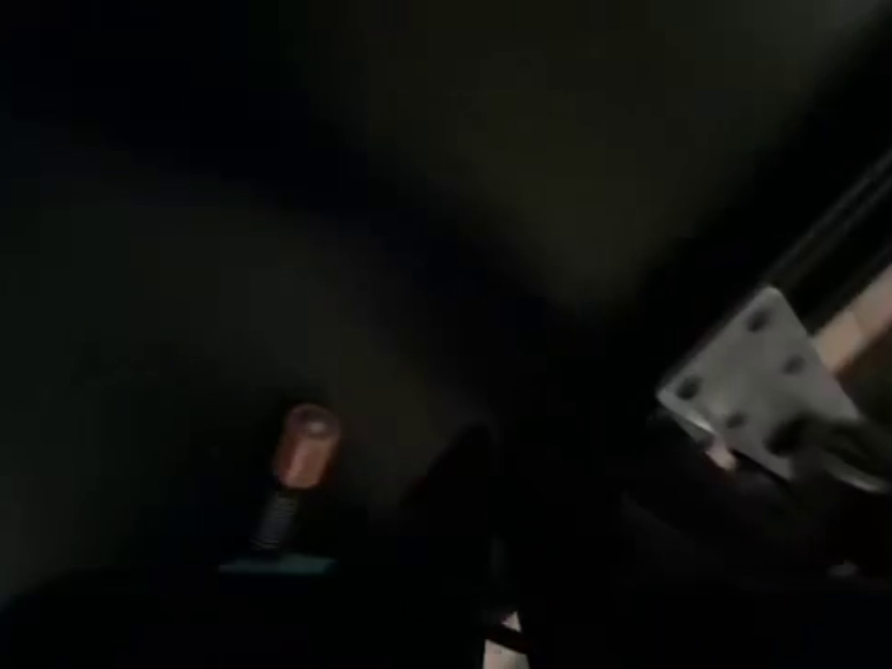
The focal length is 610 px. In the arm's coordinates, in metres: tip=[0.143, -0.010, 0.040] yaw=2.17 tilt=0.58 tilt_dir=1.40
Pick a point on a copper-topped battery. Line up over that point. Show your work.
Copper-topped battery: pixel (301, 463)
Going straight down, the gripper lands at: (399, 303)
Gap right in the image ≈ -0.031 m
Gap up in the image ≈ -0.038 m
Image right, in the arm's axes = (cos(yaw), sin(yaw)) = (cos(2.17), sin(2.17)) = (-0.564, 0.826)
Image up, in the arm's axes = (-sin(yaw), cos(yaw)) = (-0.826, -0.564)
Move = gap right × image right + gap up × image up = -0.031 × (-0.564, 0.826) + (-0.038) × (-0.826, -0.564) = (0.049, -0.004) m
New position = tip + move = (0.143, -0.010) + (0.049, -0.004) = (0.192, -0.014) m
Distance to move = √(0.049² + (-0.004)²) = 0.049 m
Already lined up (within 0.02 m)? 0.049 ≥ 0.02, so no
